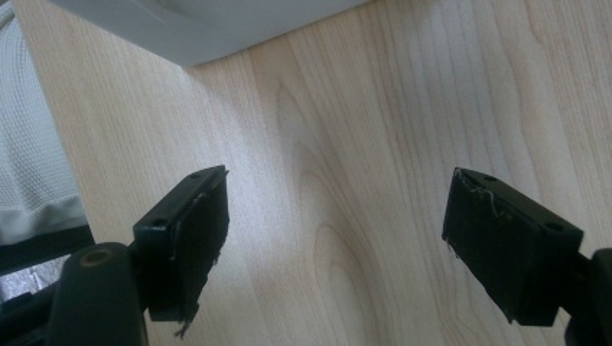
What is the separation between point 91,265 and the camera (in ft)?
0.200

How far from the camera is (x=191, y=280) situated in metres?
0.073

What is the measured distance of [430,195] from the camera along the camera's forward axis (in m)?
0.162

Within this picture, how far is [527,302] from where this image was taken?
6.9 cm

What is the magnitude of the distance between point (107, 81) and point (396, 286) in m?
0.189

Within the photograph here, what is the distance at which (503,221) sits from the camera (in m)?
0.075

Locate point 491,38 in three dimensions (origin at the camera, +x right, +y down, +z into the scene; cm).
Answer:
(9.2, -6.7, 15.3)

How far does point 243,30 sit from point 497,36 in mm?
123

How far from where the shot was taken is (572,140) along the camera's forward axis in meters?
0.156

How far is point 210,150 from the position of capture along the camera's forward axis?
0.166 m

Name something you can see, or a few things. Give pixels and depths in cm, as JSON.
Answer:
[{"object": "bin", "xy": [195, 28], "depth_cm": 11.6}]

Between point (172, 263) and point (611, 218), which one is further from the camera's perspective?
point (611, 218)

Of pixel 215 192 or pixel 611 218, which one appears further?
pixel 611 218

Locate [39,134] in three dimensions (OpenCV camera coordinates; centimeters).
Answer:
(-17.7, -2.6, 20.8)

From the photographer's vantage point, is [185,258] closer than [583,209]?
Yes

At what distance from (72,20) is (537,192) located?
25.7 cm

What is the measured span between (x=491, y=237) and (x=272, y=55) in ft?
0.421

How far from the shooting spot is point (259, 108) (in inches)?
6.41
